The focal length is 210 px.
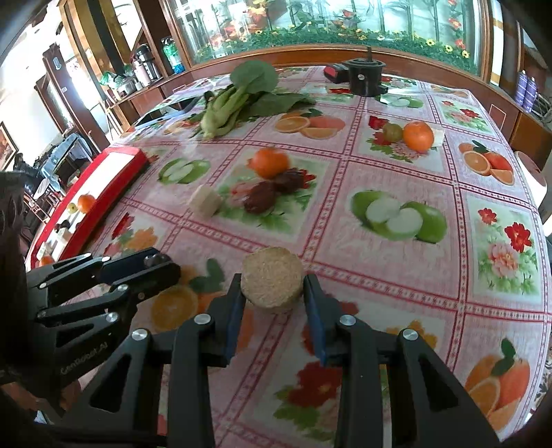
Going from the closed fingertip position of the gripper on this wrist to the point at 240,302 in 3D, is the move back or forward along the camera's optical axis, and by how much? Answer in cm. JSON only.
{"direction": "back", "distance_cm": 3.2}

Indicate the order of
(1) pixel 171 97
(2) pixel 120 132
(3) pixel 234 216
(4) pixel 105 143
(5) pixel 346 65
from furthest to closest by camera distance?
(4) pixel 105 143 → (2) pixel 120 132 → (1) pixel 171 97 → (5) pixel 346 65 → (3) pixel 234 216

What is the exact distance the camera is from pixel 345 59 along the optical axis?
76.3 cm

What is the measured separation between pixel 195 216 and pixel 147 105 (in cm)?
165.8

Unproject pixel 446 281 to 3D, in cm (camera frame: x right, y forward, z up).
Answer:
(12.2, 10.9, -3.8)

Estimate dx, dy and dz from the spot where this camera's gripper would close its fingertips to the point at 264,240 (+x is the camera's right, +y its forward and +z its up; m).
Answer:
(-0.008, 0.032, 0.026)

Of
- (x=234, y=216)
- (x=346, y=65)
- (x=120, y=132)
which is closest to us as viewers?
(x=234, y=216)

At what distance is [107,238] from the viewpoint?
0.672 ft

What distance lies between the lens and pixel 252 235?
0.544 ft

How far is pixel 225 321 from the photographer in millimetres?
78

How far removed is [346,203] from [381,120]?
0.530ft

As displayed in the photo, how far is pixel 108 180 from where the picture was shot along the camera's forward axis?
285 mm

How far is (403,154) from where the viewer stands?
18.7 centimetres

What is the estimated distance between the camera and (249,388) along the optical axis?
10.2cm

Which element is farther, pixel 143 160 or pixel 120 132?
pixel 120 132

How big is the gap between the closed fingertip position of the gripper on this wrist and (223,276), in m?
0.044

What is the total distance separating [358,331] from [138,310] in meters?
0.170

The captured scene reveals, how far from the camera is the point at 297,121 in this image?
25.3 cm

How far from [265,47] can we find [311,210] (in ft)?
3.987

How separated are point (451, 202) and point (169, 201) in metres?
0.284

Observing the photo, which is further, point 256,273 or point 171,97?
point 171,97

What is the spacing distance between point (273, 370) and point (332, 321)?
0.062 metres

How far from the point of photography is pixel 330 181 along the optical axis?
0.603ft

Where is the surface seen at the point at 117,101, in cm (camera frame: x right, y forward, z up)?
(-143.7, 128.8, 115.1)

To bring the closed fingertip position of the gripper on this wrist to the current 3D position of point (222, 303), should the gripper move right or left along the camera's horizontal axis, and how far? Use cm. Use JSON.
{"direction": "left", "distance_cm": 2.4}

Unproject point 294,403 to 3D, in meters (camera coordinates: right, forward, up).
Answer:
(0.012, 0.093, -0.104)

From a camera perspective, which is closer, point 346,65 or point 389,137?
point 389,137
